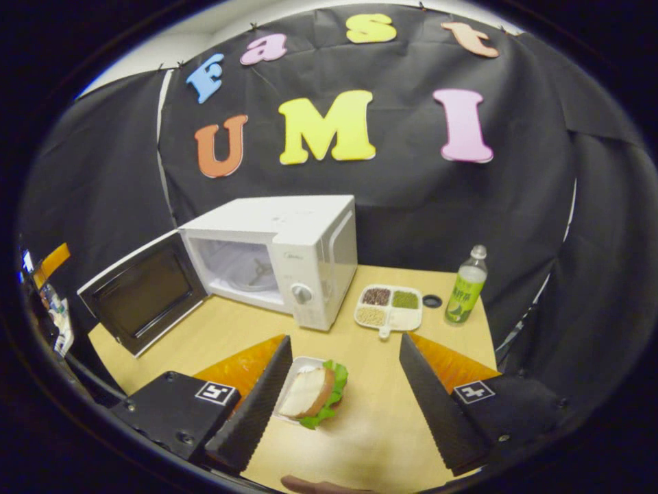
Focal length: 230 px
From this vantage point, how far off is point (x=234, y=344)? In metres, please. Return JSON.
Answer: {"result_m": 0.431}
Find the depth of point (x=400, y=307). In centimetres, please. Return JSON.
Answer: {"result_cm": 49.2}
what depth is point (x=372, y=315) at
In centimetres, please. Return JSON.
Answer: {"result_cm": 47.6}
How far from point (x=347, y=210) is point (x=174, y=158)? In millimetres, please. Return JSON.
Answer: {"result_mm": 901}
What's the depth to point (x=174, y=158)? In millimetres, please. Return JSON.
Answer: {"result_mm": 768}
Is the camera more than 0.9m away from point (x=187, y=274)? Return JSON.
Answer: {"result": false}
